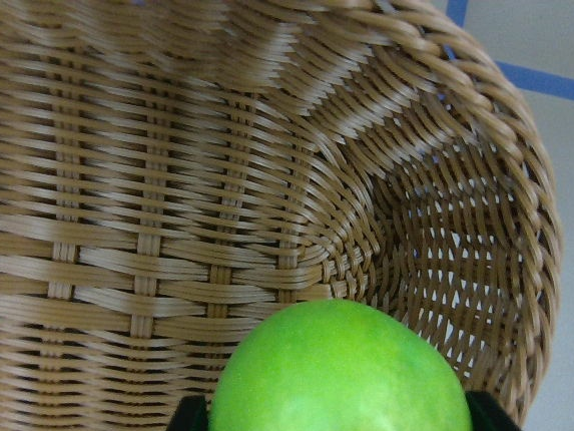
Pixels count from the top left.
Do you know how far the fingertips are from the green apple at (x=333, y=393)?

30 millimeters.

